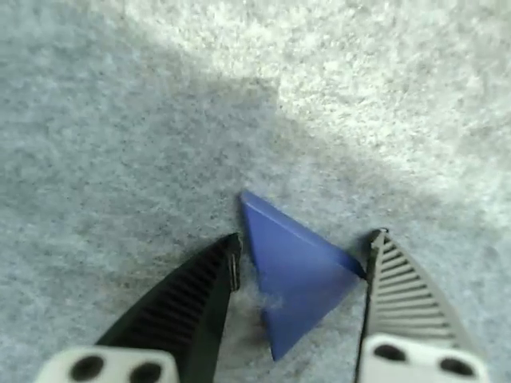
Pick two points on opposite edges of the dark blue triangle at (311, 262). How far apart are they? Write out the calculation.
Actual size ≈ 3.1 cm
Edges: (256, 276), (349, 254)
Apparent size = √((349 − 256)² + (276 − 254)²) = 96 px
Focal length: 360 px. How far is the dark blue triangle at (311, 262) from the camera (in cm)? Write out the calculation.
Depth = focal length × actual size / apparent size = 360 × 3.1 / 96 = 11.6 cm
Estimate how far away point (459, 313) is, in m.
0.131
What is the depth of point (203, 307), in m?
0.095
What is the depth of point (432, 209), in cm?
11.3
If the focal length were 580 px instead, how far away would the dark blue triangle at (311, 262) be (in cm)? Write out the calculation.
Depth = focal length × actual size / apparent size = 580 × 3.1 / 96 = 18.7 cm
